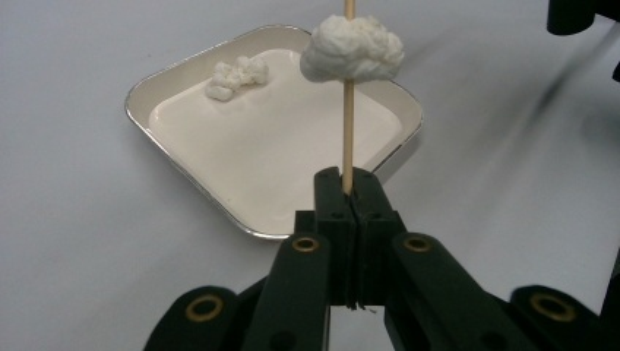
Q1. Out of the spot at pixel 584,41 and the spot at pixel 277,40, which one is the farther away?
A1. the spot at pixel 584,41

Q2. Out of the spot at pixel 69,29 and the spot at pixel 24,168, which one is the farther away?
A2. the spot at pixel 69,29

Q3. Out of the spot at pixel 280,180 and the spot at pixel 263,31, which one is the farther away?
A3. the spot at pixel 263,31

Q4. how far the spot at pixel 263,31 from the spot at pixel 24,168
I need it in centimetres.
A4. about 18.3cm

Q5. How far into the scene is the spot at pixel 437,100, counting from the camera? I need it in centimetres.
A5. about 25.1cm

Q6. how far is the spot at pixel 437,100 from the spot at pixel 584,41 in real life
I need it in centimetres.
A6. about 22.0cm

